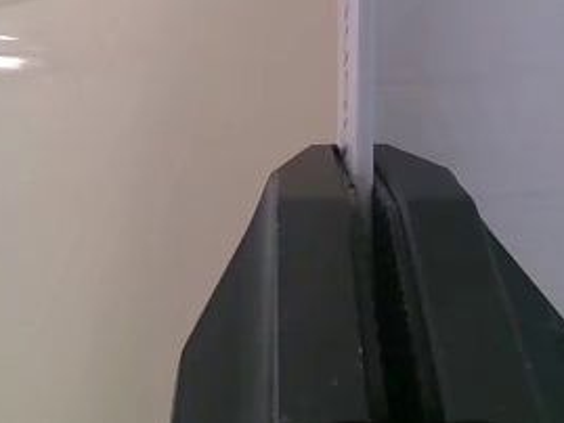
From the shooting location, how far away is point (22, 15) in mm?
309

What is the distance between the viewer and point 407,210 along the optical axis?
0.074 meters

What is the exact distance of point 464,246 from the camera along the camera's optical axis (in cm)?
7.1

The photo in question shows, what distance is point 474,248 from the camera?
71mm

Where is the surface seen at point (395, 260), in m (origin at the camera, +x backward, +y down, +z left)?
(-0.071, 0.004, -0.010)

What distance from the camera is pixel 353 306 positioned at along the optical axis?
0.219ft

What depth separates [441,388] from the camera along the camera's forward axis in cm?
6.2

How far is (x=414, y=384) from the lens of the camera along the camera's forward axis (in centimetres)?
6.4

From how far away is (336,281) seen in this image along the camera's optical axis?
0.224 feet

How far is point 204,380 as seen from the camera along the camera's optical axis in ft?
0.213

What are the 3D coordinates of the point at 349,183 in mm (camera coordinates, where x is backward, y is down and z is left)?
(-82, -3, -7)
